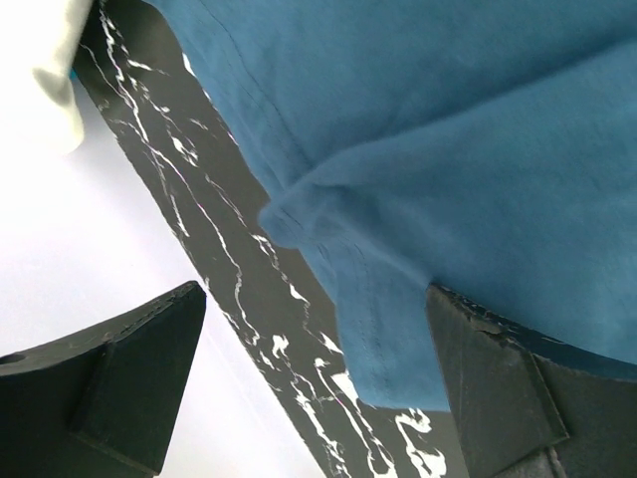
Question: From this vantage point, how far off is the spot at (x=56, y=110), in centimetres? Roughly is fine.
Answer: From where the picture was taken, the spot at (x=56, y=110) is about 23 centimeters away.

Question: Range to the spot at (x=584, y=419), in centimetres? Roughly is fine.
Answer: Measured from the camera, the spot at (x=584, y=419) is 6 centimeters away.

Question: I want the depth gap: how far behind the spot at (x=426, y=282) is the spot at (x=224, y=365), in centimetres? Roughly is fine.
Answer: The depth offset of the spot at (x=224, y=365) relative to the spot at (x=426, y=282) is 15 centimeters.

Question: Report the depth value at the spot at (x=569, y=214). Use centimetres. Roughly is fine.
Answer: From where the picture was taken, the spot at (x=569, y=214) is about 11 centimeters away.

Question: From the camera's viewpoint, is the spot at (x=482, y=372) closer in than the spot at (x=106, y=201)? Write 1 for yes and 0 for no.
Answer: 1

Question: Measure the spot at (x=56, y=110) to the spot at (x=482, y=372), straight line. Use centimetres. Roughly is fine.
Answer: distance from the spot at (x=56, y=110) to the spot at (x=482, y=372) is roughly 26 centimeters

